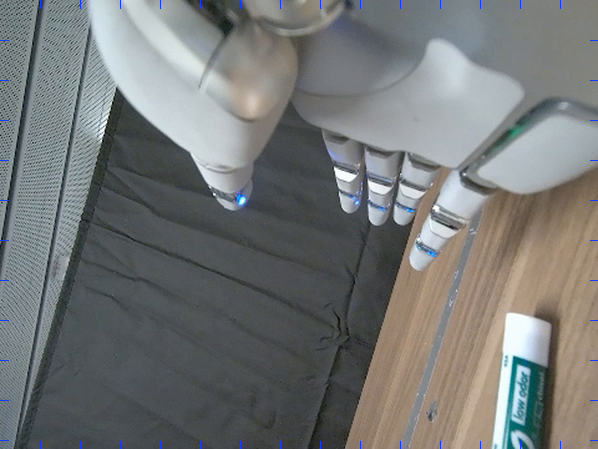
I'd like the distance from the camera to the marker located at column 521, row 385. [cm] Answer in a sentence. The distance from the camera to the marker located at column 521, row 385 comes out to 11.3 cm.
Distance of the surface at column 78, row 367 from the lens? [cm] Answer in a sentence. Measured from the camera, the surface at column 78, row 367 is 84.8 cm away.
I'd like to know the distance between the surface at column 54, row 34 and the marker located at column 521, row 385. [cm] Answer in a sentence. The segment joining the surface at column 54, row 34 and the marker located at column 521, row 385 has a length of 184.8 cm.
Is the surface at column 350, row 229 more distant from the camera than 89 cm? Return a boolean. false
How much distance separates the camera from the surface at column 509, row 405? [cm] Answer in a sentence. The surface at column 509, row 405 sits 11.4 cm from the camera.
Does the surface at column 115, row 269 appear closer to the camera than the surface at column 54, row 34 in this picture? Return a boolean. true
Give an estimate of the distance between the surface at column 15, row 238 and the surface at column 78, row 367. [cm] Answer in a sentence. The estimated distance from the surface at column 78, row 367 to the surface at column 15, row 238 is 94.5 cm.
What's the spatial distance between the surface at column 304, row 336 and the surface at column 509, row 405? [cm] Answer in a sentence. The straight-line distance between the surface at column 304, row 336 and the surface at column 509, row 405 is 58.5 cm.
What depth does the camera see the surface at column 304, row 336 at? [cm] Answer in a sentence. The surface at column 304, row 336 lies at roughly 66.8 cm from the camera.
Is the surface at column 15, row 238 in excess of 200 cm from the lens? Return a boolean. false
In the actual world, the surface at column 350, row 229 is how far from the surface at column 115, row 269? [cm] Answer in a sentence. The actual distance between the surface at column 350, row 229 and the surface at column 115, row 269 is close to 66.6 cm.
